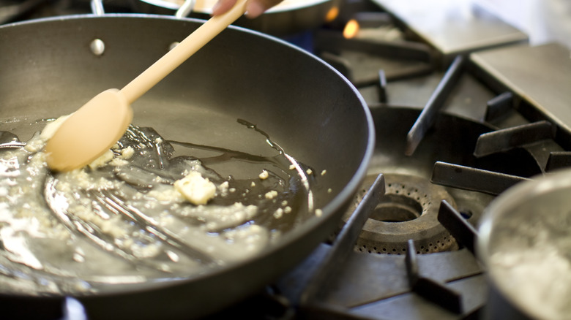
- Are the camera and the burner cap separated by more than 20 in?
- yep
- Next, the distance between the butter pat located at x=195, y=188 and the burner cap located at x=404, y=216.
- About 7.7 in.
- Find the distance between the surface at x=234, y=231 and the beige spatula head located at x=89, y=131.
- approx 6.3 in
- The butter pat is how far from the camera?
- Depth: 25.2 in.
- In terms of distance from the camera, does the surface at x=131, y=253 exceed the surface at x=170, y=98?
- nope
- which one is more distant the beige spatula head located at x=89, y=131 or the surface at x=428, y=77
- The surface at x=428, y=77, by depth.
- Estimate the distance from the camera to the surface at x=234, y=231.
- Maybe 24.1 in.
